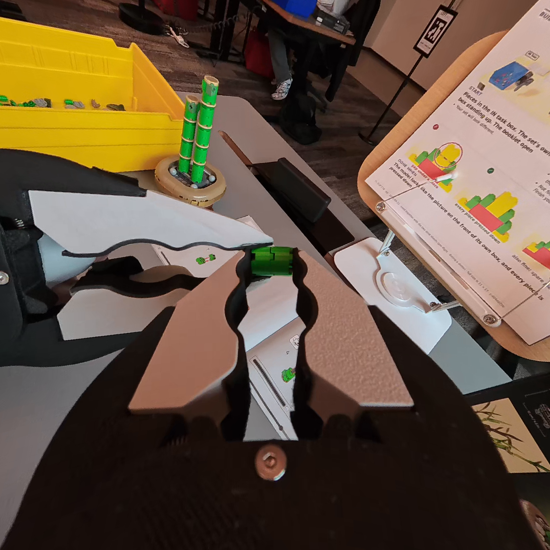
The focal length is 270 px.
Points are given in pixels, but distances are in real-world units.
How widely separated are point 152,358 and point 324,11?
2642mm

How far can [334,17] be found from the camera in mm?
1925

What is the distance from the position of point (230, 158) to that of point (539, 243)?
0.51m

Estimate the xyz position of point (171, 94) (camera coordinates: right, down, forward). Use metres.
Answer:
(-0.161, -0.283, 0.421)

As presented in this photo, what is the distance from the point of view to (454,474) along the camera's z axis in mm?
51

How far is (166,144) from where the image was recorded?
16.70 inches

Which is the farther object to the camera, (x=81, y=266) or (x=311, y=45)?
(x=311, y=45)

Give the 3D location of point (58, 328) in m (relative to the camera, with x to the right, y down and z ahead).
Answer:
(-0.097, 0.024, 0.120)

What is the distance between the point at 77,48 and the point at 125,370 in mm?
589

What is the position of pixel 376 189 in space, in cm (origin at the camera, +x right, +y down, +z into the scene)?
(14.4, -12.1, 37.9)

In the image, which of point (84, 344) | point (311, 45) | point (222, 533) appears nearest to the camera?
point (222, 533)

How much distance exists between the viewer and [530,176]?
295 millimetres

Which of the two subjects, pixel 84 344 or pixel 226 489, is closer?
pixel 226 489

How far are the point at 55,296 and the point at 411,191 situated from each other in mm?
389

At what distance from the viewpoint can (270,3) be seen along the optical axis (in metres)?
1.71

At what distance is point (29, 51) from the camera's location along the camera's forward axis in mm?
399

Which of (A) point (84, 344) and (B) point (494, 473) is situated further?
(A) point (84, 344)

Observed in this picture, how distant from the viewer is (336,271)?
483 millimetres

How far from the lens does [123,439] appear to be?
57 millimetres

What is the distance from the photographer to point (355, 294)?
100 mm

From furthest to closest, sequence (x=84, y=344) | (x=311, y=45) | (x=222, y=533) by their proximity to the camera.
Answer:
(x=311, y=45), (x=84, y=344), (x=222, y=533)

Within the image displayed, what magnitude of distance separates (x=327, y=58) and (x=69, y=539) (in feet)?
9.73

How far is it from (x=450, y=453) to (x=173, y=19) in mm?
4087
